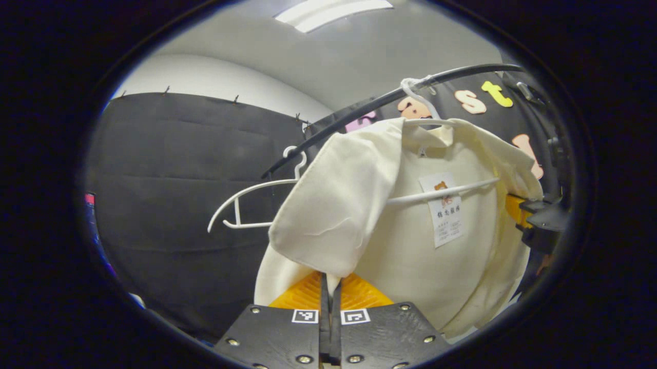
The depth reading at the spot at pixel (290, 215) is 4 inches.
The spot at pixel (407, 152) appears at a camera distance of 7 inches.
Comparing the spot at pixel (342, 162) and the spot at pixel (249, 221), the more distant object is the spot at pixel (249, 221).
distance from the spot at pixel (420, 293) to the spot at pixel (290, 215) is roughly 7 inches
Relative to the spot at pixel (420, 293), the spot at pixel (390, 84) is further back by 77 inches.
